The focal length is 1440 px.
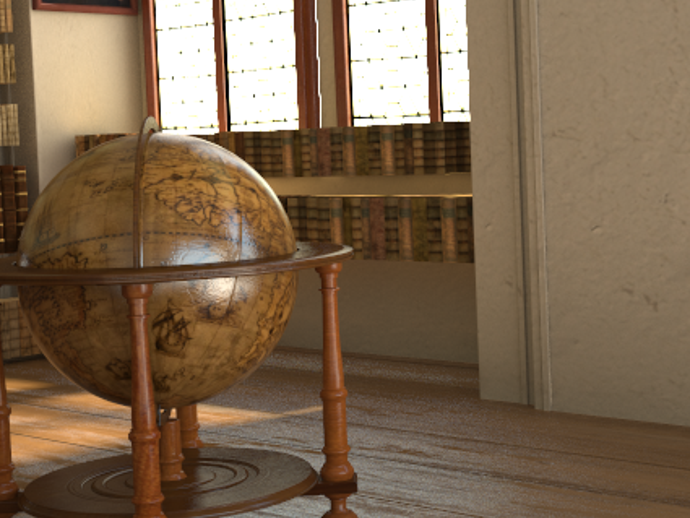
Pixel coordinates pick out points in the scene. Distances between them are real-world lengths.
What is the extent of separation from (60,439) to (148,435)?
2768mm

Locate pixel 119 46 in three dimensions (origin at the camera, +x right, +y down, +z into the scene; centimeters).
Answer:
(-161, -152, 1045)

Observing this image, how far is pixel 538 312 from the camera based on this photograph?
6971 millimetres

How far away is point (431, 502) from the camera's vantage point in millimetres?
5310

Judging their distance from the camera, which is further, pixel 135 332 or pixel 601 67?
pixel 601 67

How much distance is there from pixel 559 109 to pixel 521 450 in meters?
1.69

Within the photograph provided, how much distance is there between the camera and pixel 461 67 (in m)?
8.44

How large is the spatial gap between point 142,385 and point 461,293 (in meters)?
4.53

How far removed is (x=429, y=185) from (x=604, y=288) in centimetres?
224

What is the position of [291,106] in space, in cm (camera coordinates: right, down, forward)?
(-35, -100, 950)

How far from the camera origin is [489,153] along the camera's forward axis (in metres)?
7.21

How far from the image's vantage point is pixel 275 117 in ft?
31.5

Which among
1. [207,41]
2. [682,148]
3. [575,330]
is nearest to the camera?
[682,148]

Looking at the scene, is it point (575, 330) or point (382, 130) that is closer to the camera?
point (575, 330)

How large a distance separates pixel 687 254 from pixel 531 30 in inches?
52.9

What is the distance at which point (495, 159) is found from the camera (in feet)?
23.6

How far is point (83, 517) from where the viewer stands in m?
4.46

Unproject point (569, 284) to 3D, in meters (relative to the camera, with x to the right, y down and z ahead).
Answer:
(1.07, 0.12, 6.83)

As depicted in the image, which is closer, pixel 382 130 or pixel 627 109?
pixel 627 109

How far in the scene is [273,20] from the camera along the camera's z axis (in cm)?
955

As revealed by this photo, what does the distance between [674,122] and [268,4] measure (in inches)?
155

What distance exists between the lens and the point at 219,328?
14.7 feet

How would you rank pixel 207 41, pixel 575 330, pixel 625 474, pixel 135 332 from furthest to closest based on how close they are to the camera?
pixel 207 41
pixel 575 330
pixel 625 474
pixel 135 332
